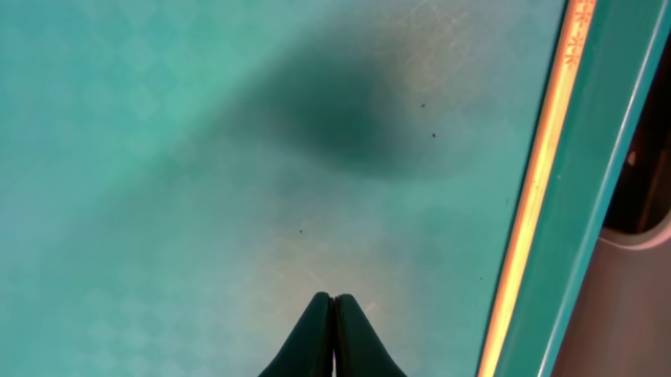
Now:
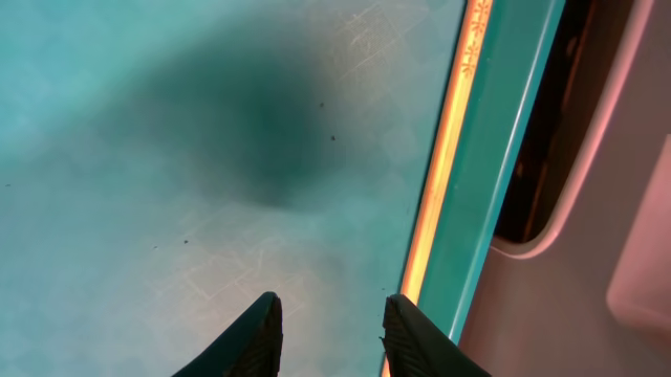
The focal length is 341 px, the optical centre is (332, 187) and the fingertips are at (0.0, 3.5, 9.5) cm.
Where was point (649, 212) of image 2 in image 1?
out of view
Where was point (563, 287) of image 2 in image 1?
out of view
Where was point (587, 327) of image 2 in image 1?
out of view
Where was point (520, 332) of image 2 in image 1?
[637, 326]
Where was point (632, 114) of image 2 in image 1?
out of view
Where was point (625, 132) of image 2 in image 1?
out of view
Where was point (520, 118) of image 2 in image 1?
[633, 107]
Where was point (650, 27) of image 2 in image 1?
out of view
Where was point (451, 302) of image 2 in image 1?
[556, 292]
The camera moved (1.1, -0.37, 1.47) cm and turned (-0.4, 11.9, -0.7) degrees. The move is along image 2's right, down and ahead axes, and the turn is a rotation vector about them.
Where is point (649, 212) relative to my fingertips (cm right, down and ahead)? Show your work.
Same point in image 1: out of view, so can't triangulate
Depth by eye: about 7.9 cm
Right of the camera = (x - centre x) * depth / focal length = (649 - 332) * 7.9 / 341 = 7.3 cm
Down from the camera = (y - centre y) * depth / focal length = (212 - 187) * 7.9 / 341 = 0.6 cm
Offset = (right, down, depth) - fingertips = (7.3, 0.6, 7.9) - (0.0, 3.5, 9.5) = (7.3, -2.9, -1.6) cm
Is that point where the fingertips would close? no
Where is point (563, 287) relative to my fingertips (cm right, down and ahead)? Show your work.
Same point in image 1: out of view, so can't triangulate
Depth by eye: about 9.8 cm
Right of the camera = (x - centre x) * depth / focal length = (563 - 332) * 9.8 / 341 = 6.6 cm
Down from the camera = (y - centre y) * depth / focal length = (287 - 187) * 9.8 / 341 = 2.9 cm
Offset = (right, down, depth) - fingertips = (6.6, 2.9, 9.8) - (0.0, 3.5, 9.5) = (6.6, -0.6, 0.3) cm
Is that point where the fingertips would close? no
